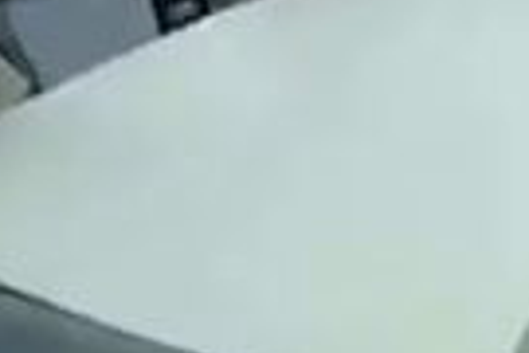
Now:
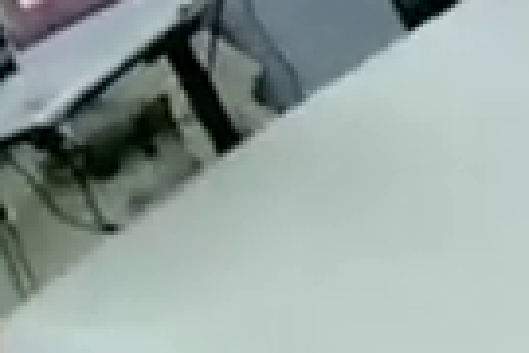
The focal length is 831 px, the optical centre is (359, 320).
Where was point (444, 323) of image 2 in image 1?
[88, 238]
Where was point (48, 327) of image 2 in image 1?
out of view
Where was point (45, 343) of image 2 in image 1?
out of view
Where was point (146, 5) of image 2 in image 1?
out of view
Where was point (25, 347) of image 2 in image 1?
out of view
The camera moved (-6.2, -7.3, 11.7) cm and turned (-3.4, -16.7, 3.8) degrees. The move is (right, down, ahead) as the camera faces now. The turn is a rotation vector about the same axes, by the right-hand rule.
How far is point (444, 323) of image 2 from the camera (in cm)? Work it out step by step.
In image 1: (88, 238)
Lens distortion: too large to triangulate
Depth by eye ≈ 38.0 cm
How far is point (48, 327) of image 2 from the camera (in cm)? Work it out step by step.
In image 1: out of view, so can't triangulate
Depth by eye ≈ 59.3 cm
